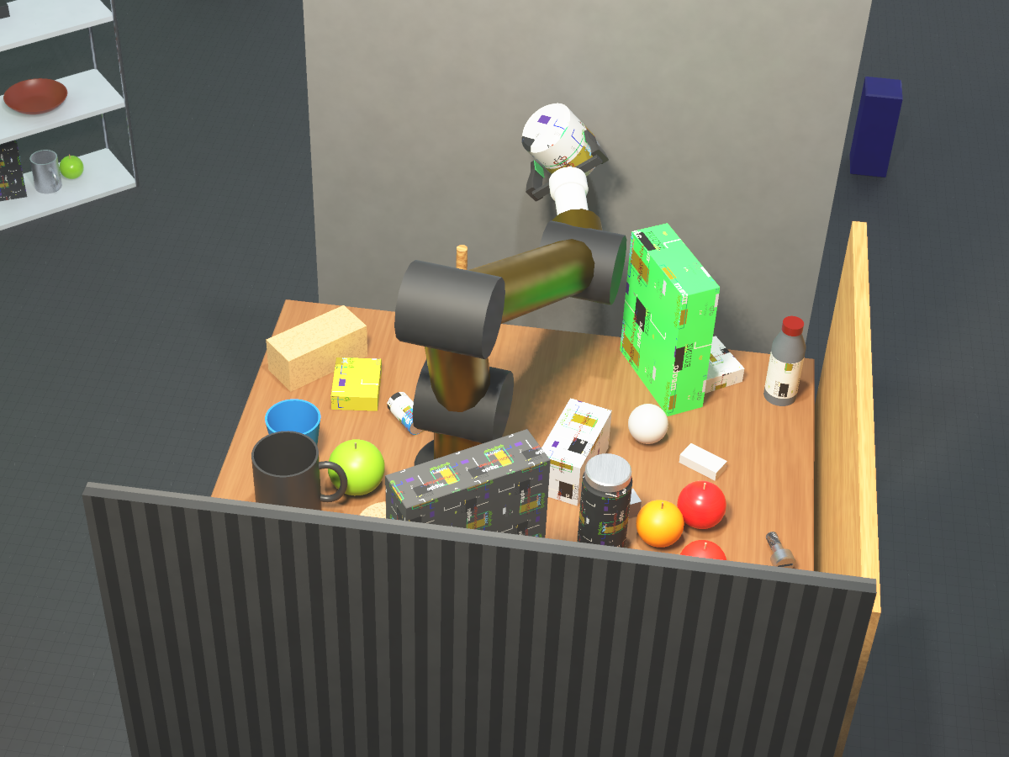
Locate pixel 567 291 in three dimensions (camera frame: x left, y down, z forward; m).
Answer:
(-0.085, -0.118, 2.297)

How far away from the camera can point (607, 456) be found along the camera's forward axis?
85.96 inches

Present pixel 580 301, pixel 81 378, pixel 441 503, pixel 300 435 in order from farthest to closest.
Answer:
pixel 81 378 > pixel 580 301 > pixel 300 435 > pixel 441 503

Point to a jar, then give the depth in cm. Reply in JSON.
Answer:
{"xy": [605, 500], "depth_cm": 216.0}

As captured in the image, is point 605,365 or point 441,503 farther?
point 605,365

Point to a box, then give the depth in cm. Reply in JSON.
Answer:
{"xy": [575, 447], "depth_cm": 229.7}

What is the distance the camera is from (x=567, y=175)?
8.163 ft

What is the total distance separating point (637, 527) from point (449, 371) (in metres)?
0.349

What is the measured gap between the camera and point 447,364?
209.8 centimetres

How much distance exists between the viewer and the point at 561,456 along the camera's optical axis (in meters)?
2.283

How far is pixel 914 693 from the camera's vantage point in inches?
124.37

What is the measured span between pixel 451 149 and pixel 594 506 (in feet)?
2.539

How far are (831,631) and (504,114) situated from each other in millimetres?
1152

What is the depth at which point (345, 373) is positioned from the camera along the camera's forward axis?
246.7cm

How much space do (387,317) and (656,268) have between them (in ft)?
1.518

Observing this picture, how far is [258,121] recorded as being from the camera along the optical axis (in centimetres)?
453.8

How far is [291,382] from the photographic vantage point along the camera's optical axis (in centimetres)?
246.1

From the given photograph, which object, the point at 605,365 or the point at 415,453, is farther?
the point at 605,365

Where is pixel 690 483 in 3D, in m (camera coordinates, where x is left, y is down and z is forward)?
(-0.251, 0.141, 2.284)
